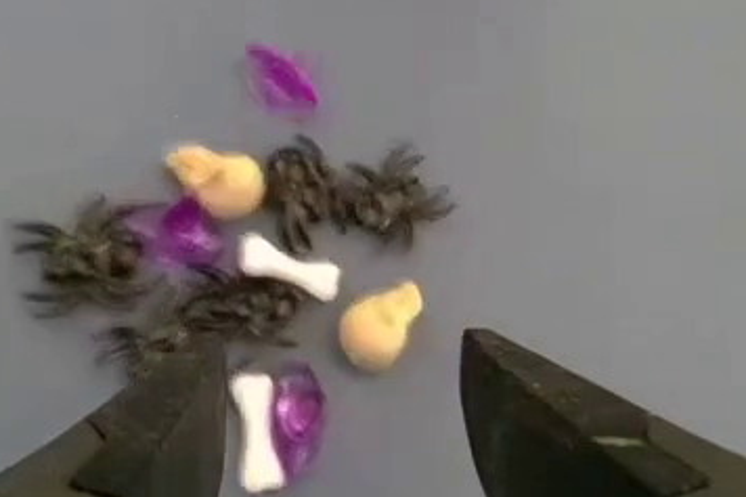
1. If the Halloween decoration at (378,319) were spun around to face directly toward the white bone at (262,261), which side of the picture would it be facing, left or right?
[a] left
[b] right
[a]
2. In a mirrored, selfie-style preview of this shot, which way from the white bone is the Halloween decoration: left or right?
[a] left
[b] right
[a]
